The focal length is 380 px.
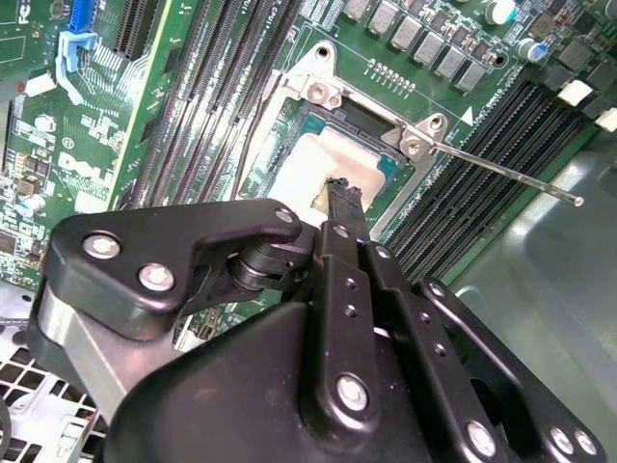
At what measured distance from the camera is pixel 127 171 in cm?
15.3

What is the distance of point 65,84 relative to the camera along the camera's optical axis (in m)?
0.14

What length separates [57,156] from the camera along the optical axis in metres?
0.17

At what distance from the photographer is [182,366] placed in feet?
0.20

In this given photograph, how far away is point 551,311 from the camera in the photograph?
152 millimetres

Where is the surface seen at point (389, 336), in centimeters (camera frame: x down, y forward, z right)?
(2.7, 9.5, 2.1)

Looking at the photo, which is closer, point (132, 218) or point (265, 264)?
point (132, 218)

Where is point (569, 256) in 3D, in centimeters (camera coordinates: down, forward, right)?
(1.1, 15.7, 10.9)

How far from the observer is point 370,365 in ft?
0.23

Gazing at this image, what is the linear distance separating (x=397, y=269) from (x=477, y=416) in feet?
0.18

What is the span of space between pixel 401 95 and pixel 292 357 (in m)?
0.12

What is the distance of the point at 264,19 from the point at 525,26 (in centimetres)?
9.8

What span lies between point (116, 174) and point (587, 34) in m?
0.18

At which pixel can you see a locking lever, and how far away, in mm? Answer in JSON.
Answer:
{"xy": [501, 171], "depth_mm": 123}

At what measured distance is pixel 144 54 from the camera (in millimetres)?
150

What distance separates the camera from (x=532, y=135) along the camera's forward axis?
0.16 meters

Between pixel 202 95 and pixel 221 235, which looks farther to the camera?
pixel 202 95

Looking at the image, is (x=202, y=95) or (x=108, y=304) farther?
(x=202, y=95)
